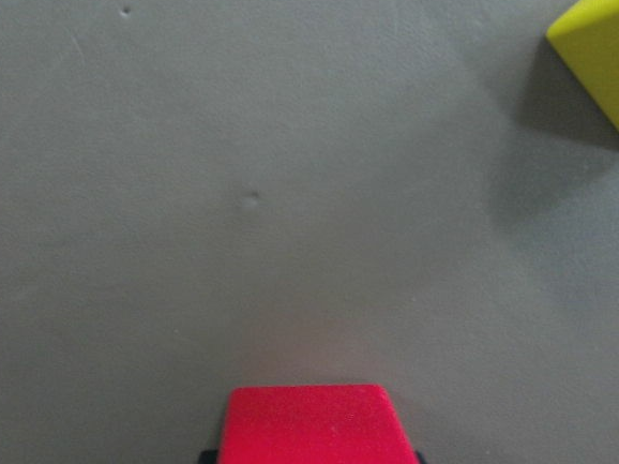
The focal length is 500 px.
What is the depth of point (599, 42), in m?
0.128
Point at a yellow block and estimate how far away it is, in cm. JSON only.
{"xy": [584, 35], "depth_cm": 13.1}
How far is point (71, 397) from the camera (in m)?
0.157
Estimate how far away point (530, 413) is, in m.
0.162
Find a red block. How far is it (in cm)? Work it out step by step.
Position in the image: (301, 423)
Edges: (225, 424), (399, 424)
Apparent span = 399 - 225 = 174 px
Physical span ≈ 4.8 cm
Distance = focal length × physical span / apparent span = 500 × 4.8 / 174 = 13.8 cm
